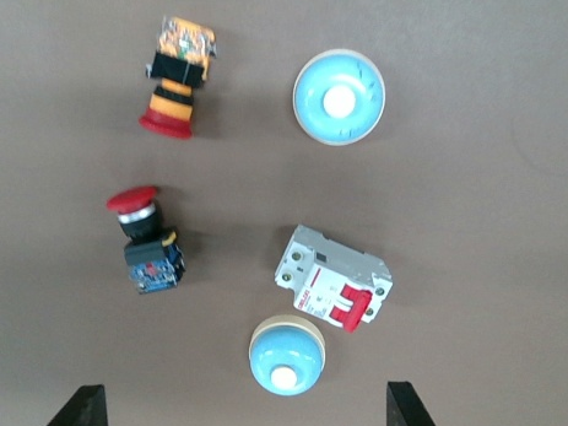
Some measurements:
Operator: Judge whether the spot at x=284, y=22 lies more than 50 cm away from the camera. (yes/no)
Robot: No.
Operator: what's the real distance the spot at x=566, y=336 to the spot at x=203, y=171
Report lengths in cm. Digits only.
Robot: 31.9
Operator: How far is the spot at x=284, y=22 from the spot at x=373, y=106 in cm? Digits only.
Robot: 8.8
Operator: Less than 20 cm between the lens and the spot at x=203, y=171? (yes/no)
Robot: No.
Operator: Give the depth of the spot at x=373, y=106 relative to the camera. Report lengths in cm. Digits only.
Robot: 31.1
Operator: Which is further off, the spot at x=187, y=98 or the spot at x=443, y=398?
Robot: spot at x=443, y=398
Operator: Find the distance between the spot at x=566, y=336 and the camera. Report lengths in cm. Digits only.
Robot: 38.2
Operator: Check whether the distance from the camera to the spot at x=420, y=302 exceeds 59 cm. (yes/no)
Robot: No.
